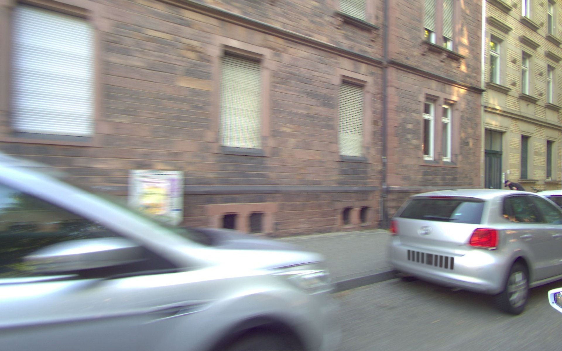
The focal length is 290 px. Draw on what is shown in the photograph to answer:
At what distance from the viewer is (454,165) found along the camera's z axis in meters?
9.97

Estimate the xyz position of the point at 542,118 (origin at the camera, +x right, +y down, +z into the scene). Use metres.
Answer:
(12.78, -2.83, 14.21)

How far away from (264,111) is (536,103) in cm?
1492

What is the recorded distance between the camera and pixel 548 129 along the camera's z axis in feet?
48.4

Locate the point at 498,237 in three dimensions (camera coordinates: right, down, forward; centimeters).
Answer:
(255, 68, 343)

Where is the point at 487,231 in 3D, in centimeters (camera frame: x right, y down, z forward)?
(239, 61, 337)

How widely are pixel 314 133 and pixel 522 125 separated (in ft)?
38.9

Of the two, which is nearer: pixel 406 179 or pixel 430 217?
pixel 430 217

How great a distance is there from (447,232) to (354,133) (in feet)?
16.1

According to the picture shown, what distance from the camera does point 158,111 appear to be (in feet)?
17.5

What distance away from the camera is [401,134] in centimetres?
856

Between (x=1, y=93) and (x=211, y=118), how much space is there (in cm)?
317

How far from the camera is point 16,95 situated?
14.8 ft

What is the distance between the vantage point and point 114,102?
499 centimetres

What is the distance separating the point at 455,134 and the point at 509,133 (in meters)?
4.57

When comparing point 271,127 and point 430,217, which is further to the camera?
point 271,127

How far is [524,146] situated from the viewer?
13561mm

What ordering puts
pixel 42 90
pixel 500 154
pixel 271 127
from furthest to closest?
pixel 500 154 → pixel 271 127 → pixel 42 90

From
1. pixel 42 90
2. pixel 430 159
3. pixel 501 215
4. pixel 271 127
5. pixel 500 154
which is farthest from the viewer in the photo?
pixel 500 154

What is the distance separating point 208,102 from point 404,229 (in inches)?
168

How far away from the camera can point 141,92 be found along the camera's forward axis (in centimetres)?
520

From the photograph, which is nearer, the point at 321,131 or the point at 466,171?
the point at 321,131

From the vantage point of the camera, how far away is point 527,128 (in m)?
13.4
